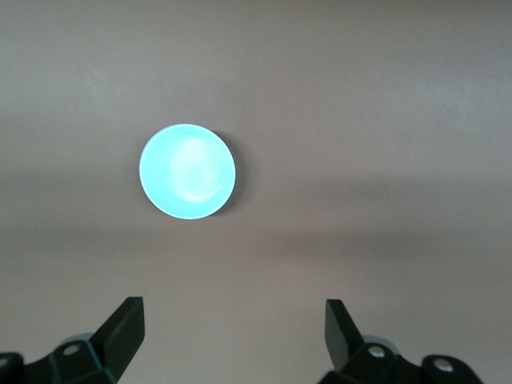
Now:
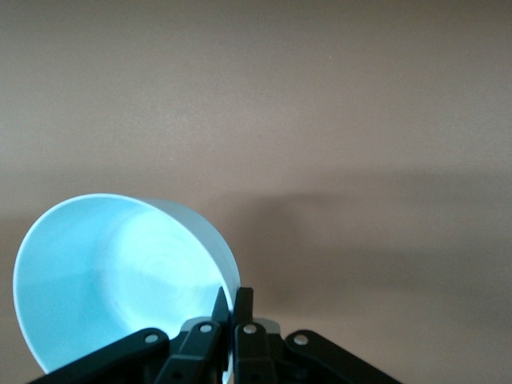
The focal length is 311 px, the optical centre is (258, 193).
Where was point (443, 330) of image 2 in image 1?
[250, 196]
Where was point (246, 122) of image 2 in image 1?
[113, 52]
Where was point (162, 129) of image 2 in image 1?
[51, 55]
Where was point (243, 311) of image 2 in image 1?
on the gripper
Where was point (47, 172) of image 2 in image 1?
out of view
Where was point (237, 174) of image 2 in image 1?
[108, 90]
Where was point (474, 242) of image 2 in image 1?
[264, 136]
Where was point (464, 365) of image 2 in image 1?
[263, 219]
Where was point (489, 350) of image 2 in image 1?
[277, 207]
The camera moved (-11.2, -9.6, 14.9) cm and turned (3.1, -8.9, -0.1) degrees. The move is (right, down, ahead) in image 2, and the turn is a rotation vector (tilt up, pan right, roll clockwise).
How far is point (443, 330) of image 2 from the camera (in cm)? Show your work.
Same point in image 1: (250, 196)
Lens distortion: small
Corrected for the turn = (250, 196) rotated by (-3.1, 8.9, 0.1) degrees = (299, 213)
Disparity in x = 299 - 443 = -144 px
Pixels from centre = 299 - 258 = 41 px
Depth = (focal length * move right - pixels from centre * move ahead) / disparity = (311 * (-11.2) - 41 * 14.9) / (-144) = (-3483.2 - 610.9) / (-144) = -4094.1 / (-144) = 28.4 cm
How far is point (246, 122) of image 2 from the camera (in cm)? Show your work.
Same point in image 1: (113, 52)
Lens distortion: small
Corrected for the turn = (113, 52) rotated by (-3.1, 8.9, 0.1) degrees = (171, 79)
Disparity in x = 171 - 246 = -75 px
Pixels from centre = 171 - 258 = -87 px
Depth = (focal length * move right - pixels from centre * move ahead) / disparity = (311 * (-11.2) - (-87) * 14.9) / (-75) = (-3483.2 - (-1296.3)) / (-75) = -2186.9 / (-75) = 29.2 cm
